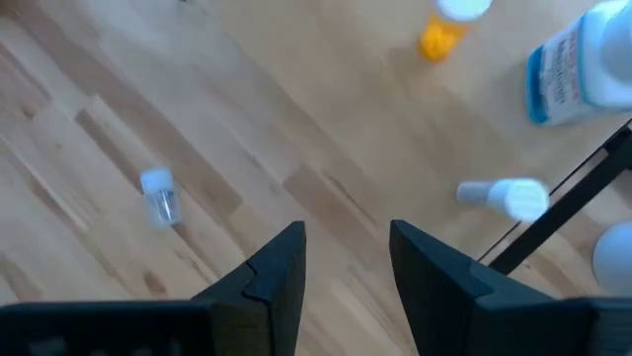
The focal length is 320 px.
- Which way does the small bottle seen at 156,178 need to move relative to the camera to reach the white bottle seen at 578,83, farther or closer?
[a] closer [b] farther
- a
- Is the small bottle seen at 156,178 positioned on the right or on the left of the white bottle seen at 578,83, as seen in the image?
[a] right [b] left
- b
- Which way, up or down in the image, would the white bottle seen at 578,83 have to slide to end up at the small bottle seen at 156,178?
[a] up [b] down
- b
